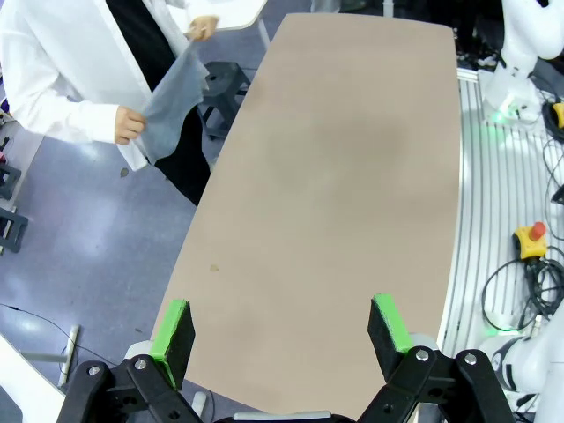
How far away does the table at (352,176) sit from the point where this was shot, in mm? 712 mm.
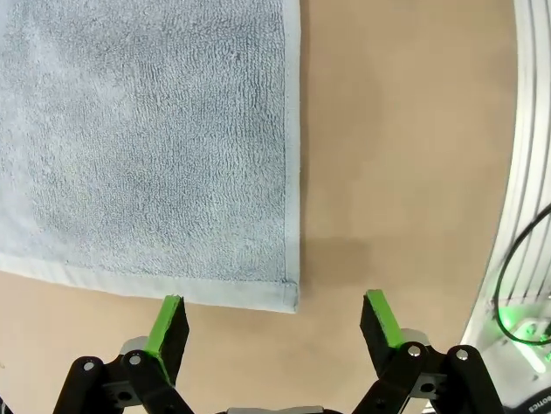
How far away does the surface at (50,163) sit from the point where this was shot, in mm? 160 mm.
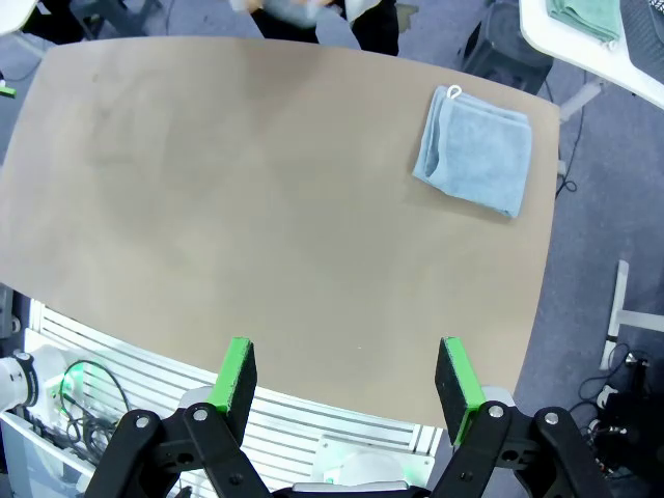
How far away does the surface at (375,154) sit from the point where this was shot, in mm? 585 mm.
